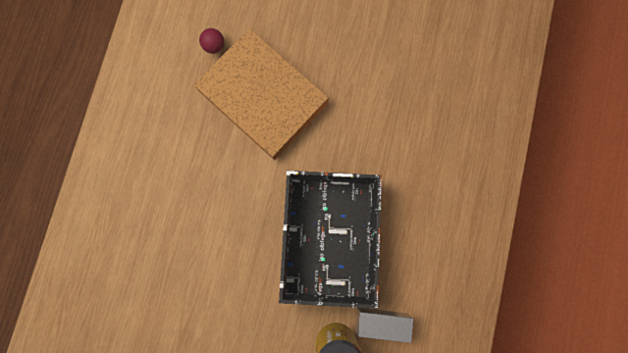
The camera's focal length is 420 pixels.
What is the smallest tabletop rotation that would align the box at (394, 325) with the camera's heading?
83 degrees
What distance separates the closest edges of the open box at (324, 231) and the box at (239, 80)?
39 mm
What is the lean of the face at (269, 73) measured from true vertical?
90 degrees
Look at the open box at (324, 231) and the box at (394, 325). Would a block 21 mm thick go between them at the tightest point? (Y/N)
N
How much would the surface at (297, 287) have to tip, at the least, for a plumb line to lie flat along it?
89 degrees
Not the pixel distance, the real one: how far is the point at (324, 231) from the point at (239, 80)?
290 mm
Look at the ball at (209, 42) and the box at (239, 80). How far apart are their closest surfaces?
18 mm
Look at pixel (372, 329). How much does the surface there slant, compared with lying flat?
0 degrees
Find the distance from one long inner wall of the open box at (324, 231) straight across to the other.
135 mm
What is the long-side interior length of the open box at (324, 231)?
187 mm
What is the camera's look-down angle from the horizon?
82 degrees
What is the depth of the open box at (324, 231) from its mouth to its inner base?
76 mm
